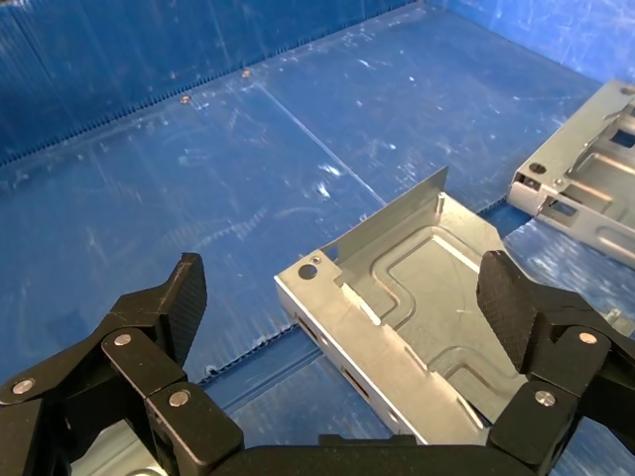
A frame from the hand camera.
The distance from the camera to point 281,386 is 7.1 in.
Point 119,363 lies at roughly 3.8 in from the camera.
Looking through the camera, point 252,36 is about 13.2 in away.
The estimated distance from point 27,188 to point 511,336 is 11.3 in.
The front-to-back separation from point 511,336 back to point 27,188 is 5.5 in.
